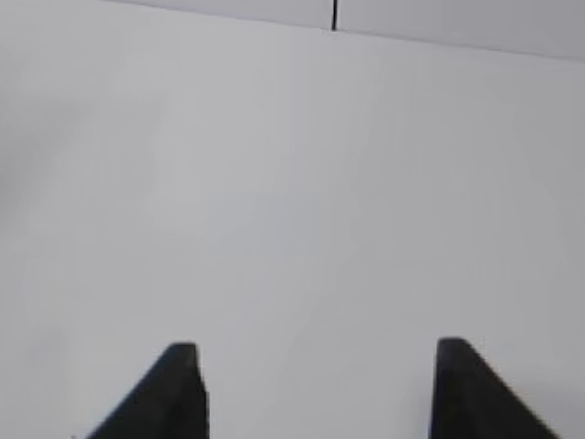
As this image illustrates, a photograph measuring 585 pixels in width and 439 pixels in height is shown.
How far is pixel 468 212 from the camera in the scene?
20.78 inches

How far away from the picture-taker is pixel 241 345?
17.75 inches

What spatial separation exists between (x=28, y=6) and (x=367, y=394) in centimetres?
43.0

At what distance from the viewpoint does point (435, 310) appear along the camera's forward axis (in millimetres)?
471

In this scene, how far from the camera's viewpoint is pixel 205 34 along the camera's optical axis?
662mm

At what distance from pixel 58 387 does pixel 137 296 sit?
67 mm

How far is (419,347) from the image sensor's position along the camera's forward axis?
17.82 inches

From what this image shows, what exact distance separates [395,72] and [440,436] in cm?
55.1

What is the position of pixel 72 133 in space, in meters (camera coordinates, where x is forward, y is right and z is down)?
(0.570, -0.144, -0.056)

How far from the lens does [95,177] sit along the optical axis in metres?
0.54

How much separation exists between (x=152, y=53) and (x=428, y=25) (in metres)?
0.22

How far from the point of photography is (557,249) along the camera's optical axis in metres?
0.51

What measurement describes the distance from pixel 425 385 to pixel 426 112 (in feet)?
0.76

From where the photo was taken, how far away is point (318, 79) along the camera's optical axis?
62.6 cm

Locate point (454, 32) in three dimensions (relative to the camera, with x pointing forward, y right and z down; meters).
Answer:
(0.676, 0.129, -0.148)

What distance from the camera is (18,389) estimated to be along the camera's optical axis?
0.43m

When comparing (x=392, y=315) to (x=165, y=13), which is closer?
(x=392, y=315)

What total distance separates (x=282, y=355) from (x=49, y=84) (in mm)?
282

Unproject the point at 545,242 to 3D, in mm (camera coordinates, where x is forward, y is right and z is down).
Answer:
(511, 152, 14)
